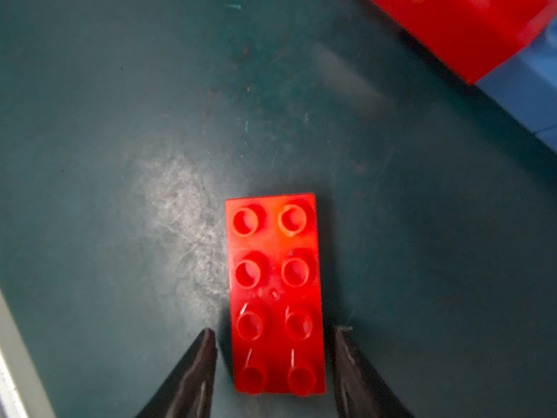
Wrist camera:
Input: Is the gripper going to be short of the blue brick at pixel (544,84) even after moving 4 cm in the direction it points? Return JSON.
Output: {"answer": false}
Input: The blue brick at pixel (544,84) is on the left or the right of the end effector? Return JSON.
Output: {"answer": "right"}
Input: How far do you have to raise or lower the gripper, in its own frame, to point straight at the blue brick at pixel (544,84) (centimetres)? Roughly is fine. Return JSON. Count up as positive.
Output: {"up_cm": 9}
